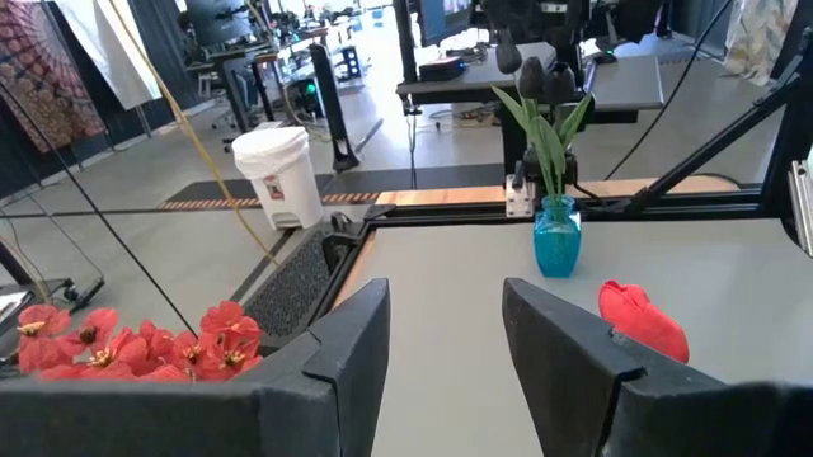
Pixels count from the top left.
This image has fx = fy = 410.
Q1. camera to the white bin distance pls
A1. 8ft from the camera.

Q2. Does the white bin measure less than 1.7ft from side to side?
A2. Yep.

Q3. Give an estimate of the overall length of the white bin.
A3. Around 2ft long.

